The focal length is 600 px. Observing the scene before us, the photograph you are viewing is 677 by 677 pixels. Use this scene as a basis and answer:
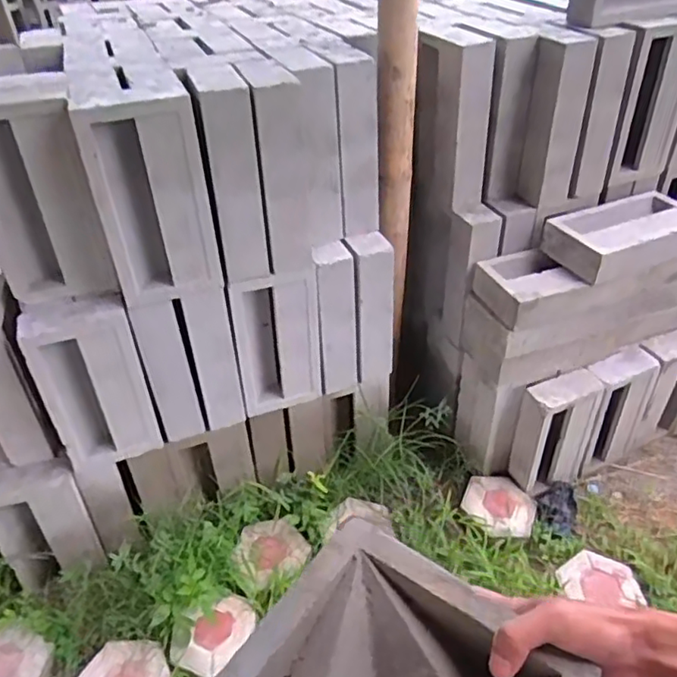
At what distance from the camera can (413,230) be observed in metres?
1.527

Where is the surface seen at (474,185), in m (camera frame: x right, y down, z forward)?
(0.351, -0.394, 1.520)

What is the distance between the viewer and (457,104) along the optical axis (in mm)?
1387

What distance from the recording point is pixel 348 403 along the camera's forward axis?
1.640m

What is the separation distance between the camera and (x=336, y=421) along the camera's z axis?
166.2 cm

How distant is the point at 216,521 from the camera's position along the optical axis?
1526 millimetres

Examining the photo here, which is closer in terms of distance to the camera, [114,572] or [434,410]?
[114,572]

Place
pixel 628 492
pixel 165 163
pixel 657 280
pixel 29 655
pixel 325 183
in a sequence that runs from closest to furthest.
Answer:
pixel 165 163 → pixel 325 183 → pixel 29 655 → pixel 657 280 → pixel 628 492

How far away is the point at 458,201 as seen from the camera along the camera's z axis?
150.8 cm

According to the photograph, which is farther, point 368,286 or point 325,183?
point 368,286

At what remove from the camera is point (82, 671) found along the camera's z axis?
1.393 m

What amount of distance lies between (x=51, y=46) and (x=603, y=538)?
1827 millimetres

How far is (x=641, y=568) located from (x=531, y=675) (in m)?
1.380

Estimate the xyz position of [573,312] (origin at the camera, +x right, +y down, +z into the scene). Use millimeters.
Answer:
(597, -66, 1502)

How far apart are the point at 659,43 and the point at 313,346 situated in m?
1.154

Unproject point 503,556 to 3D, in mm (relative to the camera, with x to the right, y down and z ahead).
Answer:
(426, 562, 1550)

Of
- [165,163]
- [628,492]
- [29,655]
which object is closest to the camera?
[165,163]

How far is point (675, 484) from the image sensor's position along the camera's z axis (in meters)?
1.809

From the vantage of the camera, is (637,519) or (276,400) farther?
(637,519)

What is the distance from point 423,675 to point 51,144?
97.5 cm

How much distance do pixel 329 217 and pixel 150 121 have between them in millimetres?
413

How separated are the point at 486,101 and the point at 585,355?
0.735 metres

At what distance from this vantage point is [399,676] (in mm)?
424
